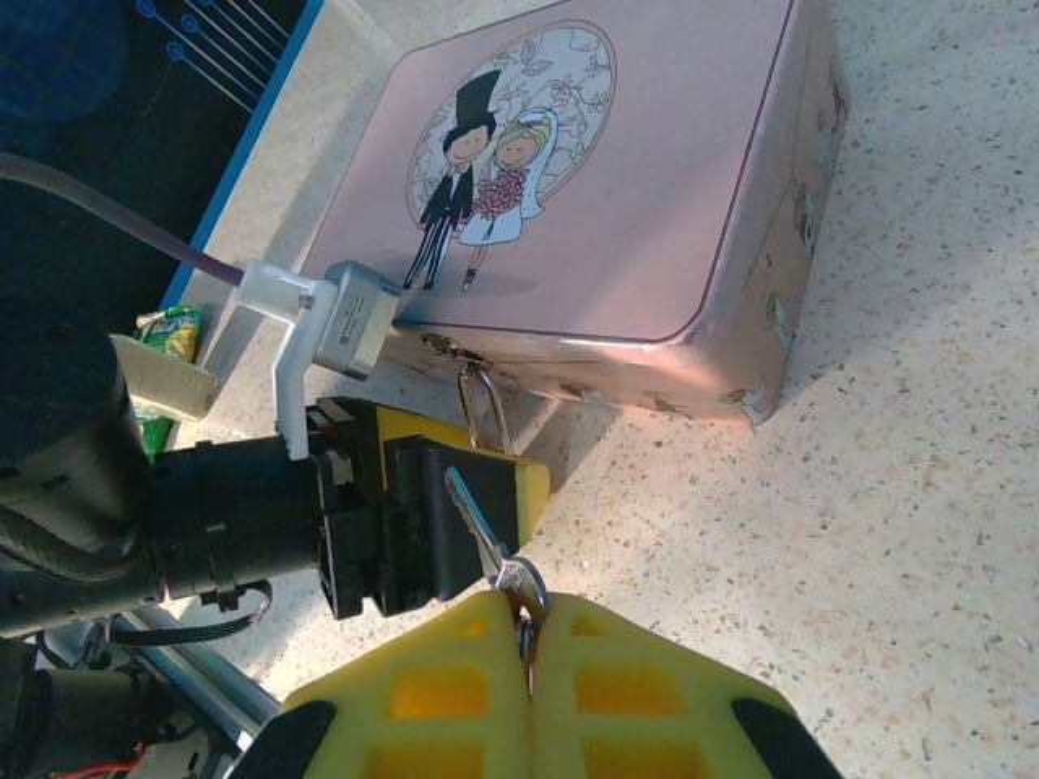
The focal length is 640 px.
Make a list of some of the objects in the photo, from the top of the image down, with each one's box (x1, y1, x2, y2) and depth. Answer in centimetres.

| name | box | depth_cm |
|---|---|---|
| pink metal box | [305, 0, 847, 424] | 24.0 |
| green snack packet | [133, 305, 201, 459] | 57.5 |

